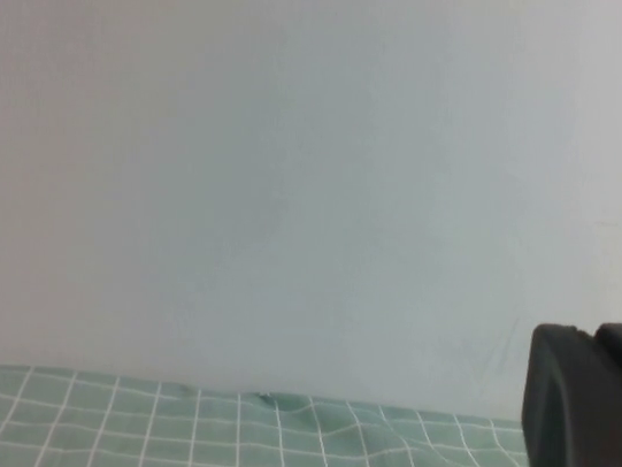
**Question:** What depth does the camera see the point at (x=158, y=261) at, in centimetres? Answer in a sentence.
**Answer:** The point at (x=158, y=261) sits 76.0 cm from the camera.

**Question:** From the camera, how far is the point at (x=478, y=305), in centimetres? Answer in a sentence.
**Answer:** The camera sees the point at (x=478, y=305) at a depth of 82.2 cm.

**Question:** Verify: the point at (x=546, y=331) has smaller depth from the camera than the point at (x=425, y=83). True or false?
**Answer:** true

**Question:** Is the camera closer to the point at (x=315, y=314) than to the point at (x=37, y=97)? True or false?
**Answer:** false

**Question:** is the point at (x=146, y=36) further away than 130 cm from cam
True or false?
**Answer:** false

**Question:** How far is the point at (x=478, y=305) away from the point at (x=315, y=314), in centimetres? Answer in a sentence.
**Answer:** Going straight from the point at (x=478, y=305) to the point at (x=315, y=314) covers 19.3 cm.

